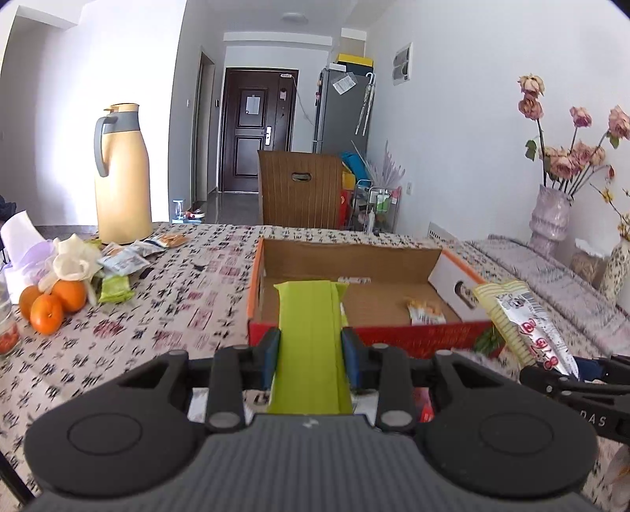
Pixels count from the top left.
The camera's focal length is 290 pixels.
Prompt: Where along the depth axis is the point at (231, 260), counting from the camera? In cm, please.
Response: 53.9 cm

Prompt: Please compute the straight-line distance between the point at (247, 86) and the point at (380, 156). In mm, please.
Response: 2877 mm

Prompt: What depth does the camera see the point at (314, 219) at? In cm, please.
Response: 130.7 cm

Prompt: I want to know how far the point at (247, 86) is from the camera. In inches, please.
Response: 159.5 in

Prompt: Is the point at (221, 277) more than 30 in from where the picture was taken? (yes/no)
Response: no

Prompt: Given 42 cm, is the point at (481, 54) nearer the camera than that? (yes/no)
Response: no

